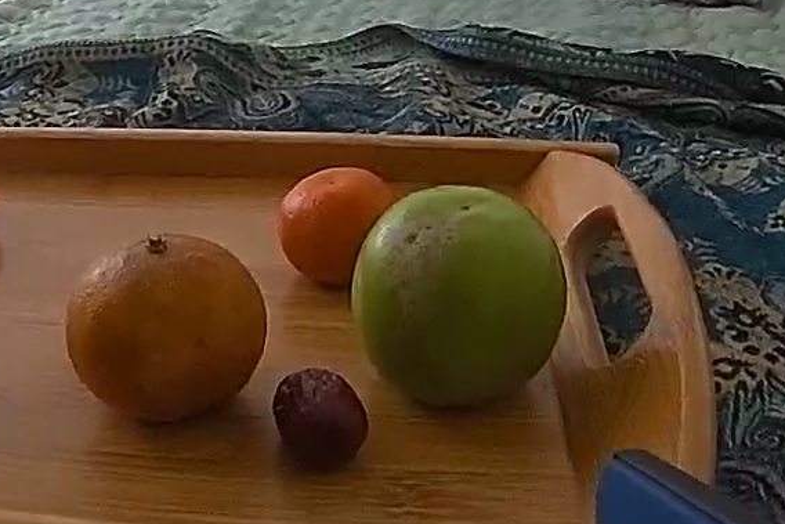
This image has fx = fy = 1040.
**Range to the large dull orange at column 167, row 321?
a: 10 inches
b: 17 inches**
a: 10 inches

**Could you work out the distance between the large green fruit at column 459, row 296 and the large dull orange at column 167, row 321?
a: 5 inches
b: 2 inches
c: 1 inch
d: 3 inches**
d: 3 inches

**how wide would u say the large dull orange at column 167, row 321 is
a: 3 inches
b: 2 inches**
b: 2 inches

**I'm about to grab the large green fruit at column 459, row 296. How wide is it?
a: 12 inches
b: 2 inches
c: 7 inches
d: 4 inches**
b: 2 inches

